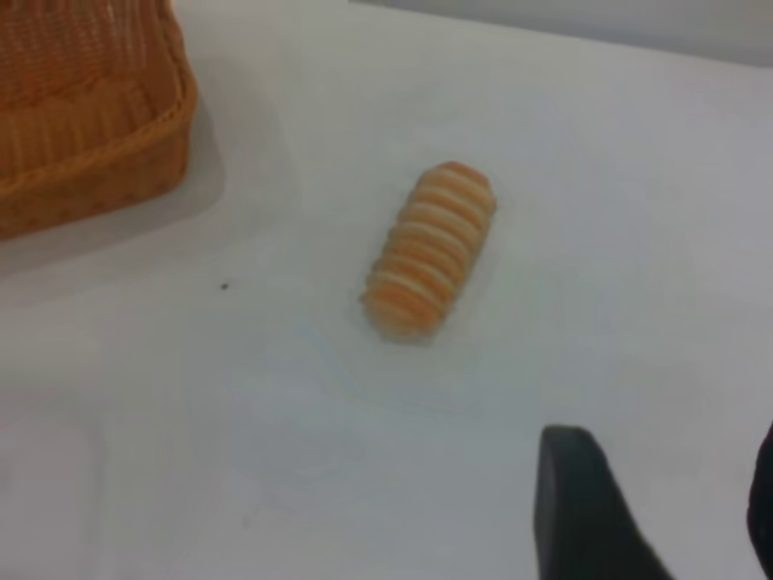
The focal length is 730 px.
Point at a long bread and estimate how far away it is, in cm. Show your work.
Pixel: (431, 250)
Endpoints: (389, 233), (470, 272)
Apparent span = sqrt((470 - 389)**2 + (272 - 233)**2) = 90 px
True span ~ 6.2 cm
Depth = focal length * true span / apparent span = 730 * 6.2 / 90 = 50.3 cm
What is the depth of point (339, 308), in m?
0.524
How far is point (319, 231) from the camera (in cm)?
56.0
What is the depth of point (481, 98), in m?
0.632
